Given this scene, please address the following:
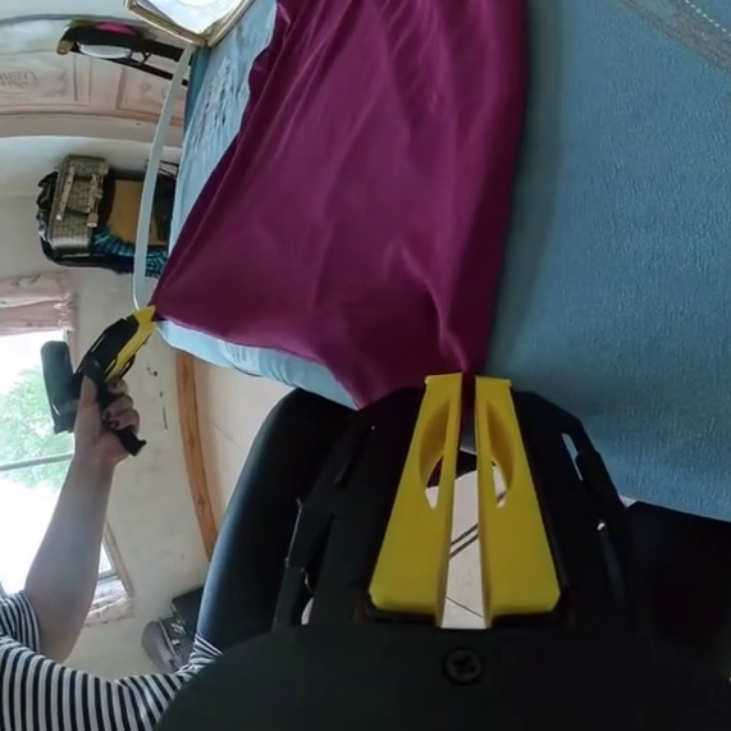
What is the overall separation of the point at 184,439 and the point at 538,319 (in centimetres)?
484.2

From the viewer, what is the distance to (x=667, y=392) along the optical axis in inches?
5.93

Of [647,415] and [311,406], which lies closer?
[647,415]

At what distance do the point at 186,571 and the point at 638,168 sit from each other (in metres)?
5.664

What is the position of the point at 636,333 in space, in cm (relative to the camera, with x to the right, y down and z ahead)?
(15.2, -2.1, 16.6)

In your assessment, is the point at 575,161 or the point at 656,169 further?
the point at 575,161

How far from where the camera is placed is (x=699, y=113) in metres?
0.121

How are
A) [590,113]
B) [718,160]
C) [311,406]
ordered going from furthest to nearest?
[311,406] > [590,113] > [718,160]

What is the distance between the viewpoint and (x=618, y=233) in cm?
17.2

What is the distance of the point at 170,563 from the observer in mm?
4109

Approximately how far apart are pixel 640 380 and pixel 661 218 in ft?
0.324

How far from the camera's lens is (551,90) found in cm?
20.0

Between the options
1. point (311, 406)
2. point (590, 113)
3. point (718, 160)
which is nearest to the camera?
point (718, 160)

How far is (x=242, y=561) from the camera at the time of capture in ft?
1.383

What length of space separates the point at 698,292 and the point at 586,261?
0.236 feet

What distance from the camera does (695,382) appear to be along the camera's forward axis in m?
0.138

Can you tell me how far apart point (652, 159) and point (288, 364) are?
1.473 feet

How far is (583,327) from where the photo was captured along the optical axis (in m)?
0.193

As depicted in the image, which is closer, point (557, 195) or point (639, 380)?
point (639, 380)

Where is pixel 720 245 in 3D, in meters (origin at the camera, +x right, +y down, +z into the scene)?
(0.182, -0.071, 0.123)

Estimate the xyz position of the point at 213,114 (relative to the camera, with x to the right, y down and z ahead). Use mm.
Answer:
(-525, -772, 969)

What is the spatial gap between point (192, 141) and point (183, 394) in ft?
12.139

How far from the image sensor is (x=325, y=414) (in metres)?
0.489
